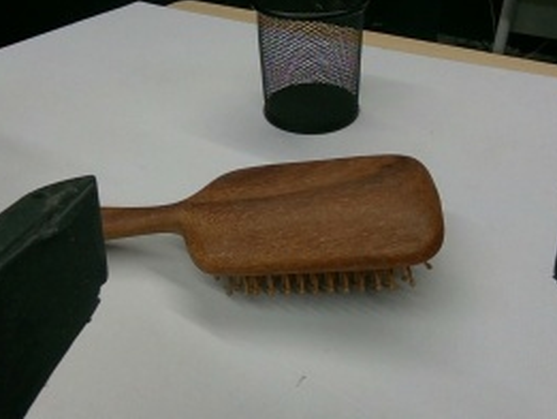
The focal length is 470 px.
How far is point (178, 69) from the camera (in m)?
0.488
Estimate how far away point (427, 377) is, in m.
0.203
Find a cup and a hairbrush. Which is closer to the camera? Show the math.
Cup: pixel (314, 99), depth: about 35.9 cm
Hairbrush: pixel (312, 225), depth: about 22.1 cm
Comparison: 22.1 < 35.9
Closer to the camera: hairbrush
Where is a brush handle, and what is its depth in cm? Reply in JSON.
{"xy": [129, 221], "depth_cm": 25.4}
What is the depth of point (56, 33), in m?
0.591
